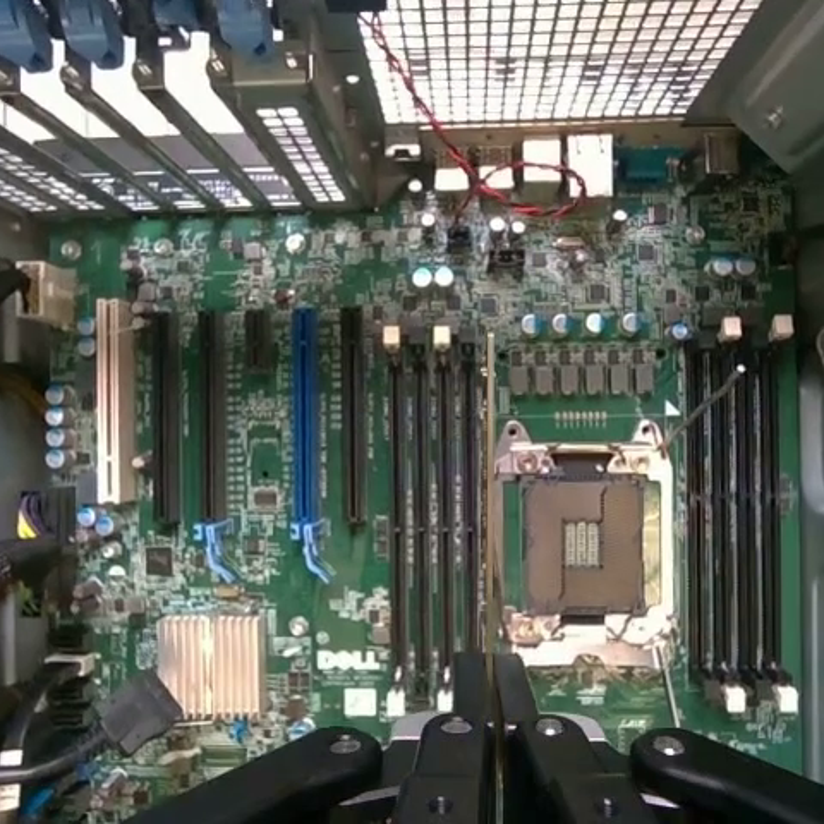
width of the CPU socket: 76 millimeters.
